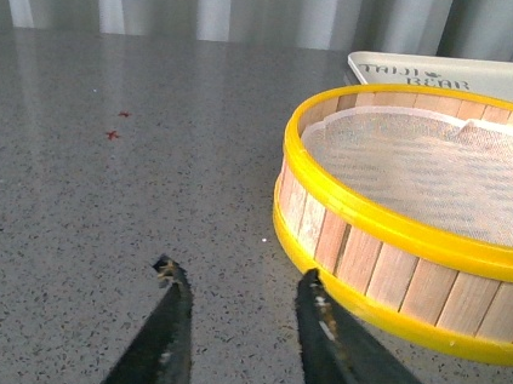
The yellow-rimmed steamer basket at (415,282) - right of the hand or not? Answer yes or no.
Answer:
Yes.
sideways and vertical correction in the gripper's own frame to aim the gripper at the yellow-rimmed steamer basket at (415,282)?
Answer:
It's 9.7 cm right and 8.4 cm down in the gripper's frame.
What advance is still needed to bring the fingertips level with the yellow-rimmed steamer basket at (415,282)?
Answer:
About 10.2 cm, forward only.
